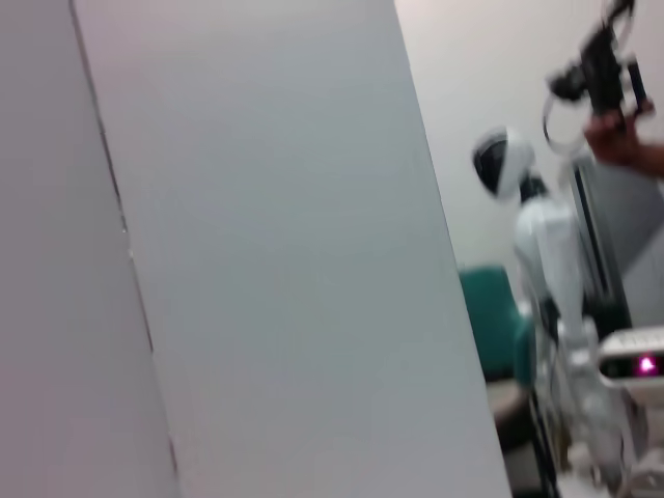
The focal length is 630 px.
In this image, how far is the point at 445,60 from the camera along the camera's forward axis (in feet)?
8.097

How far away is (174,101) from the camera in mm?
794

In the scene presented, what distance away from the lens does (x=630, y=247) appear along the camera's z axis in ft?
5.766

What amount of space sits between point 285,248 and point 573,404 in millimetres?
1257

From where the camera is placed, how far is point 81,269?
0.697m

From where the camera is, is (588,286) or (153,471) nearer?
(153,471)

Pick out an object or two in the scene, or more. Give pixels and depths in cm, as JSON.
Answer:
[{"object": "grey wall panel", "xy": [271, 250], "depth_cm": 77.5}]

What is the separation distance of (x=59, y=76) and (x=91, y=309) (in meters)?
0.281

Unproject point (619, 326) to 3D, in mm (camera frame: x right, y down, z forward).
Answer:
(778, 197, 1685)

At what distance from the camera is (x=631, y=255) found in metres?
1.753

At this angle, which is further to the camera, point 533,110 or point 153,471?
point 533,110

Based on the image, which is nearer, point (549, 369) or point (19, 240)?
point (19, 240)

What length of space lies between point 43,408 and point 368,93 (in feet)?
1.584

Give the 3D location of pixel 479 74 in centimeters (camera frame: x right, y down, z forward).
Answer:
(59.4, -68.3, 244.2)

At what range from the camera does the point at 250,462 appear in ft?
2.552

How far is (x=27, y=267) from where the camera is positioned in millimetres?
610

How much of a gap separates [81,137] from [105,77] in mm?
96

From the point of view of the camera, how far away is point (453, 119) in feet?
8.088
